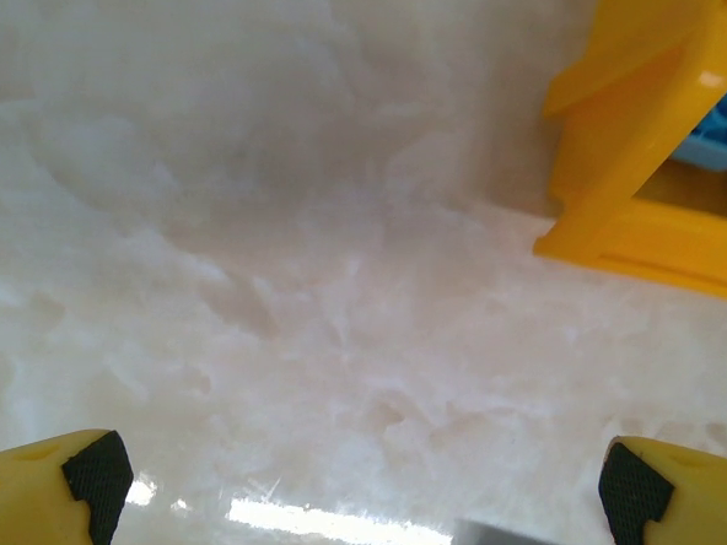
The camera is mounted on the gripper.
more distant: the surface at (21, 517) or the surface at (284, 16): the surface at (284, 16)
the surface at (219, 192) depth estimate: 163 millimetres
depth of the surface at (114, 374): 162 millimetres
